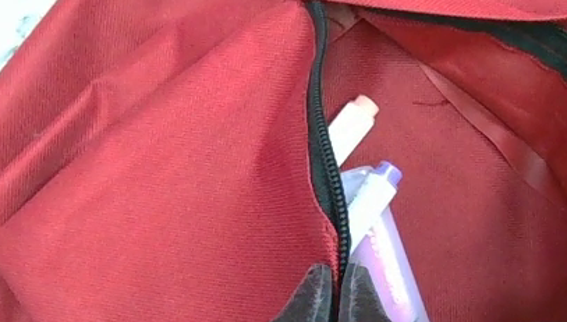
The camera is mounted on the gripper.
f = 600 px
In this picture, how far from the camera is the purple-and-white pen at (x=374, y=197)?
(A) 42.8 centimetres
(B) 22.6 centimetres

B

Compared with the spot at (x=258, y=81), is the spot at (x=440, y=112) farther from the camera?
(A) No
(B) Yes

B

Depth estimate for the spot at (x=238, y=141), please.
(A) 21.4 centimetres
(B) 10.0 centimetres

A

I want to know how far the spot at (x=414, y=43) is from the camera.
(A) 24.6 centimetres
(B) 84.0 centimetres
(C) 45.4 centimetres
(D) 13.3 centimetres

A

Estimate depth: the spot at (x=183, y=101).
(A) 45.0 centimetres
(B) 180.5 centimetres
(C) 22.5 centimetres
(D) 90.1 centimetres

C

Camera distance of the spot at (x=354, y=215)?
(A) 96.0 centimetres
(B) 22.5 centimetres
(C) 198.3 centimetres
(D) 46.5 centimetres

B

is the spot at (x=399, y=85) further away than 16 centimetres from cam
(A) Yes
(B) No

A

